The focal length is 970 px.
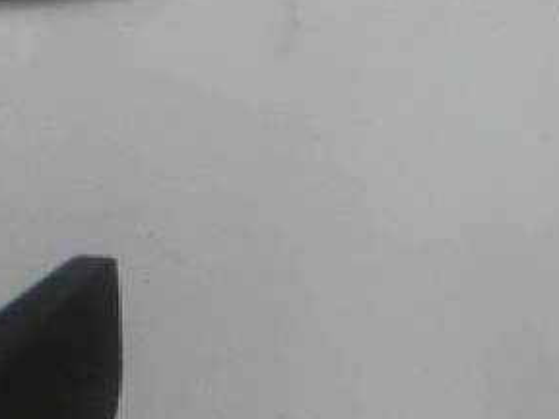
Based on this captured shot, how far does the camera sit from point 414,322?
40.2 centimetres

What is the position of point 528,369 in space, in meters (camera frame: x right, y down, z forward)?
(0.098, 0.063, 0.383)

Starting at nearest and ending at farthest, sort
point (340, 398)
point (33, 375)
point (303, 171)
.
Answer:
1. point (33, 375)
2. point (340, 398)
3. point (303, 171)

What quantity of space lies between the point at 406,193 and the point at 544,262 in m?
0.070

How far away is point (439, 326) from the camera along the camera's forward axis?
1.311 ft

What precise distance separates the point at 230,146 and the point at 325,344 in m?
0.116

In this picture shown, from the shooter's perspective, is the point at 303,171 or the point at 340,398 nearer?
the point at 340,398

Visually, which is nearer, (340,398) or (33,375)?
(33,375)

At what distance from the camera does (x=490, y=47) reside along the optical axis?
489 mm

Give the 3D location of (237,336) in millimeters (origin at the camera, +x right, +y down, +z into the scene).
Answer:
(-16, 51, 411)

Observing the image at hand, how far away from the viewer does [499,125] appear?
457mm

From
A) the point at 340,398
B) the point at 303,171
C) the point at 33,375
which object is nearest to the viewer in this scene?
the point at 33,375

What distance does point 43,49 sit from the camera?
0.528 meters

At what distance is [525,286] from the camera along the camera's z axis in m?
0.405

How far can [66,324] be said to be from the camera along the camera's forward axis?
0.102m

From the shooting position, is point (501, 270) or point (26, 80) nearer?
point (501, 270)

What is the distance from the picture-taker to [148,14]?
1.756ft

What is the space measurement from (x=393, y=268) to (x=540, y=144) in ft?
0.317

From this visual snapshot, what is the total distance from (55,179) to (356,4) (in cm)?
17.8

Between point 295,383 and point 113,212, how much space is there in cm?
12.2

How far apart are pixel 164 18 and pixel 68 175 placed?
11.0 centimetres

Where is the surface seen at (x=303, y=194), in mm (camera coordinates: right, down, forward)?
(11, -7, 448)

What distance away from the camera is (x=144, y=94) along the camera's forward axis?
0.499 meters
